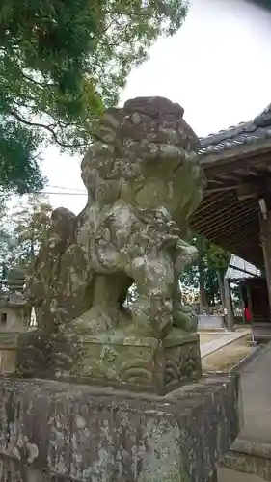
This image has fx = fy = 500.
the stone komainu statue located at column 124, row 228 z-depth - 1.82 meters.
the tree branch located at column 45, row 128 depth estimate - 4.29 meters.
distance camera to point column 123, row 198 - 1.88 meters.
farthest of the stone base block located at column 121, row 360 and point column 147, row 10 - Point column 147, row 10.
